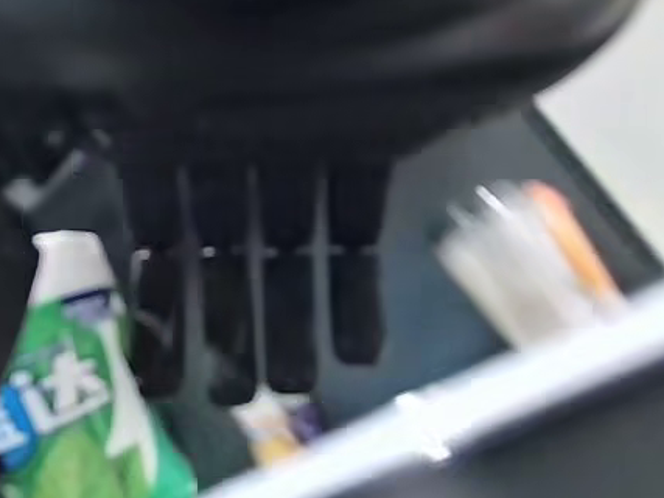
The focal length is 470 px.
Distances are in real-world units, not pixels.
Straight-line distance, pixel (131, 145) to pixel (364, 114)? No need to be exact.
That's roughly 3 cm.

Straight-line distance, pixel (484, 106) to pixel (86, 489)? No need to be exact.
That's roughly 11 cm.

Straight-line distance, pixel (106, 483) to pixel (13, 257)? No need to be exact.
That's roughly 7 cm.

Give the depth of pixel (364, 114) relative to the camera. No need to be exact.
7 cm or so.

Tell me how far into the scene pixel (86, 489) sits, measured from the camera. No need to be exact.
Approximately 10 cm.

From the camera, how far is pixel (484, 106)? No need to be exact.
Around 7 cm.

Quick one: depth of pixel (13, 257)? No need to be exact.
Estimated at 6 cm.

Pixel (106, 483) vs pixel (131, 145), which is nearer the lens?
I'd say pixel (131, 145).

